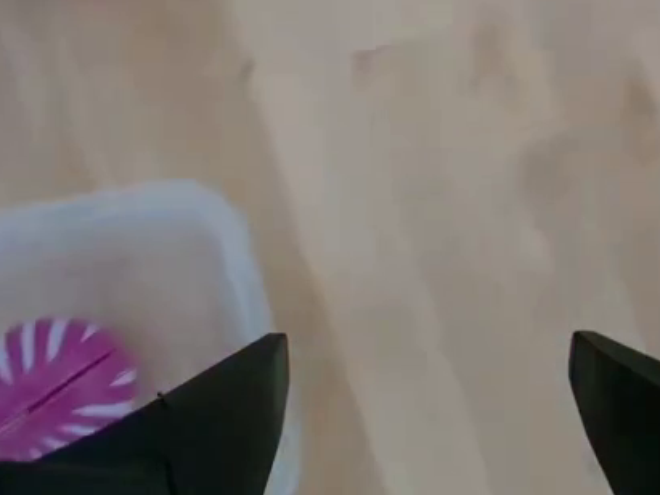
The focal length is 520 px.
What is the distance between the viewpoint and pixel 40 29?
239mm

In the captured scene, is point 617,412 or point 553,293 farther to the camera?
point 553,293

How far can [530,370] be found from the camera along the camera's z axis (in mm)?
238

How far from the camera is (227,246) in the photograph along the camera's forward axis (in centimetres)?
23.5

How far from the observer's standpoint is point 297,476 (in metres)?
0.228

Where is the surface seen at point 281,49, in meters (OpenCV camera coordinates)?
(-0.021, -0.091, 0.244)

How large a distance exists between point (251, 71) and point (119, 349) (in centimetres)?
13.3

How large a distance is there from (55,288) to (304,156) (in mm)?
120

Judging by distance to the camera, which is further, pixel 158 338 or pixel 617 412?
pixel 158 338

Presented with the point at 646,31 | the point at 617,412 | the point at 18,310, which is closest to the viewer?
the point at 617,412

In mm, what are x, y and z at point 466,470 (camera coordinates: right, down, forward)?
(63, 103, 233)

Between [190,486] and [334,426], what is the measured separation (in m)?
0.176

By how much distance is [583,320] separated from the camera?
24.1 centimetres

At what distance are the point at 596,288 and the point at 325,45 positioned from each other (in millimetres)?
174

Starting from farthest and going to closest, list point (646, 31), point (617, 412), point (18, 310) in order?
point (646, 31) → point (18, 310) → point (617, 412)

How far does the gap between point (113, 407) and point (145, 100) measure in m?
0.130

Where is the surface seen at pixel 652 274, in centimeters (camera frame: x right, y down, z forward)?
(16.1, 1.3, 24.5)

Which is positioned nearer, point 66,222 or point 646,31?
point 66,222

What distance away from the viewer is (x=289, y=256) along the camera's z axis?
0.237 metres

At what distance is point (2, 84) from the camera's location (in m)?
0.236

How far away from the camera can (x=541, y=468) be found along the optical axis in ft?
0.769

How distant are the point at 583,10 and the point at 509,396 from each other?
196 millimetres

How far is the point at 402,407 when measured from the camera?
23.4cm
